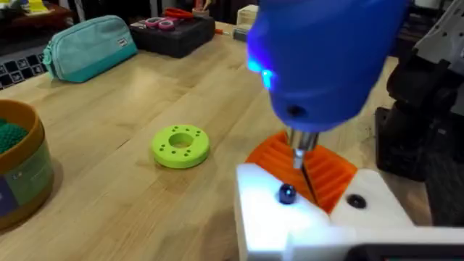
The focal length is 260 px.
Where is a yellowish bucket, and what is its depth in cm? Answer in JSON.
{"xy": [21, 174], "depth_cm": 27.8}
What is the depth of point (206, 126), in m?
0.482
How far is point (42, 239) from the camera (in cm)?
29.1
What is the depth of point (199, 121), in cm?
49.5
